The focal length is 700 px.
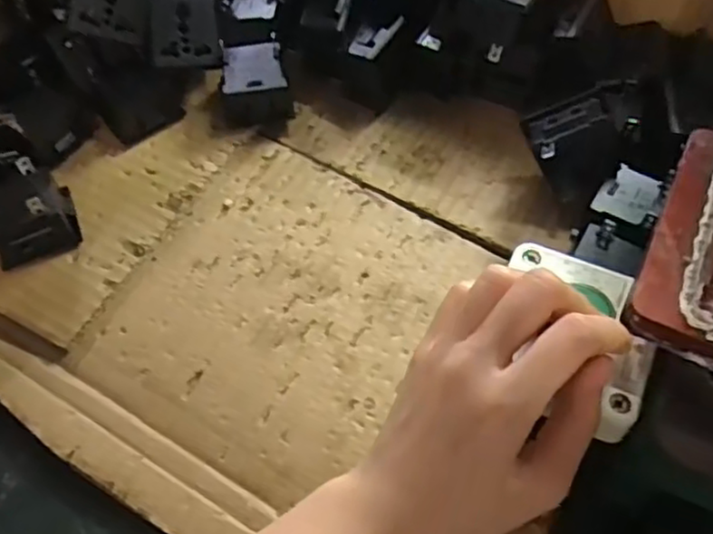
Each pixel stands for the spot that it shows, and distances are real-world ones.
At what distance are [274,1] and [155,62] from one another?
8.1 cm

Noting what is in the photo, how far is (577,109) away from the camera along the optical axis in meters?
0.36

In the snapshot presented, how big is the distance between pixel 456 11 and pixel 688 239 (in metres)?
0.20

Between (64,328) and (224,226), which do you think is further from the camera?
(224,226)

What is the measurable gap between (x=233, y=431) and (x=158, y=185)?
0.472 ft

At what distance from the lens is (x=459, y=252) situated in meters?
0.37

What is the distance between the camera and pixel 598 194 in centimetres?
36.0

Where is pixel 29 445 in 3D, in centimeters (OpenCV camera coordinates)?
(-14.8, 8.1, 31.5)

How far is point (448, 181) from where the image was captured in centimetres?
39.4

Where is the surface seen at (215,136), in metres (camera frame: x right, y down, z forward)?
(-0.081, -0.075, 0.403)

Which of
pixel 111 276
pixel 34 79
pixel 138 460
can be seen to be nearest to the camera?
pixel 138 460

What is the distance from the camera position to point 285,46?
41.0 cm

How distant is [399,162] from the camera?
0.40 m

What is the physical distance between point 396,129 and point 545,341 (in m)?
0.20

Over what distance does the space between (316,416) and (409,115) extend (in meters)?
0.19

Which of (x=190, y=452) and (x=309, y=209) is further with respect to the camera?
(x=309, y=209)

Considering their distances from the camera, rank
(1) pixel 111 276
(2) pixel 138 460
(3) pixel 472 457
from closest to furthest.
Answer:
1. (3) pixel 472 457
2. (2) pixel 138 460
3. (1) pixel 111 276

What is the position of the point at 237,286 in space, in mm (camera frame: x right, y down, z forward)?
(-60, 10, 357)

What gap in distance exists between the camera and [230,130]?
0.40m

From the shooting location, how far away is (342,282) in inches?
14.26

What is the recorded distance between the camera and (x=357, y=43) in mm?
387

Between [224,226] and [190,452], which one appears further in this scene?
[224,226]

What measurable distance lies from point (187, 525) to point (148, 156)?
0.661 ft
